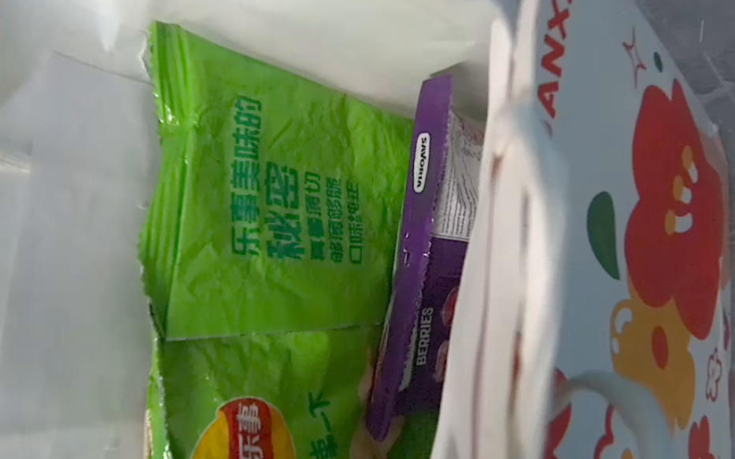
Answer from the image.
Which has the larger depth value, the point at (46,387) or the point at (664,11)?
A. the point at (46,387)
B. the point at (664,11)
B
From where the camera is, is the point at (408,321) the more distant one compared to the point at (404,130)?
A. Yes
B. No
B
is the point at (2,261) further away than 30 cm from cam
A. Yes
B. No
B
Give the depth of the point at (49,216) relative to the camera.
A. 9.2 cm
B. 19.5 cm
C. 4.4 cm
B
